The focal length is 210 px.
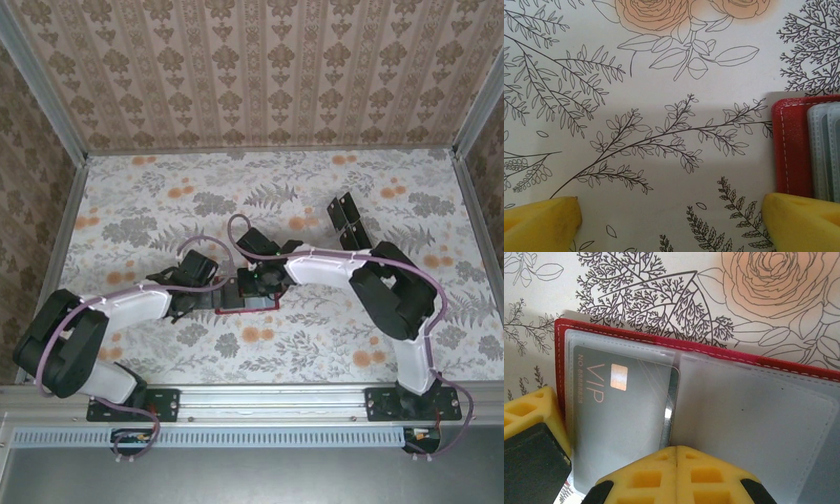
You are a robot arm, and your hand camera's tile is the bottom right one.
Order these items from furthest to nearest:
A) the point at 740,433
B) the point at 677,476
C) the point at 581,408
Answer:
the point at 581,408
the point at 740,433
the point at 677,476

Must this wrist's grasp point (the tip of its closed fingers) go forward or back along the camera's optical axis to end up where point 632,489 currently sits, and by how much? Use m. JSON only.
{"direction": "back", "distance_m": 0.034}

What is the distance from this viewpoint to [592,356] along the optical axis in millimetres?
102

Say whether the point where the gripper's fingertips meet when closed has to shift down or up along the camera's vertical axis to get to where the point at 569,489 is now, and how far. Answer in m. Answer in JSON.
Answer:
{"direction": "down", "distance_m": 0.041}

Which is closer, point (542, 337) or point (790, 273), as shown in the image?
point (790, 273)

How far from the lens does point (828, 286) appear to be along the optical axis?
0.066m

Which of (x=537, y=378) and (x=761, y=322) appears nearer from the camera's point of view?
(x=761, y=322)

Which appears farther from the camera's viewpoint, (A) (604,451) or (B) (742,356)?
(A) (604,451)

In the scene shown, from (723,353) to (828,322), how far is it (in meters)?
0.036

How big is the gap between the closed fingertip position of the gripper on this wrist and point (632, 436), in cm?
2.6

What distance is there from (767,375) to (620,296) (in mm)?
73

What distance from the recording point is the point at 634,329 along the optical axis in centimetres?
9.6

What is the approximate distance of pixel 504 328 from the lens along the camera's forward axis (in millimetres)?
132

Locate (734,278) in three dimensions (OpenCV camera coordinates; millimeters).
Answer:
(23, -37, 76)

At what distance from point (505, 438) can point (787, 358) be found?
111mm

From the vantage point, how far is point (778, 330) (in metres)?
0.074

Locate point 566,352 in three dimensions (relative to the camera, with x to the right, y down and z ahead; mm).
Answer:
(-56, -14, 107)

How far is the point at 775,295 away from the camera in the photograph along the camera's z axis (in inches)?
2.84

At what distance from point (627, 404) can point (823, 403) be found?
0.082m

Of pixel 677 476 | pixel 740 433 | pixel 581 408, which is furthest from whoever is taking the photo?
pixel 581 408

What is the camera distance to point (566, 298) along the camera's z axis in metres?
0.108

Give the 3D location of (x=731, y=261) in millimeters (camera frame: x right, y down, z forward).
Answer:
(22, -43, 75)

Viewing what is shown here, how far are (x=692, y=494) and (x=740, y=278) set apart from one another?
2.93 inches

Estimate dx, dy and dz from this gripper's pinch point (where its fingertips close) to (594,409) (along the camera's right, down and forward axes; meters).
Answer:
(-0.044, -0.018, 0.017)

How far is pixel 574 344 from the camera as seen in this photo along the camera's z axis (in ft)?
0.342

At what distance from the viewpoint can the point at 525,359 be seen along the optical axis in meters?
0.130
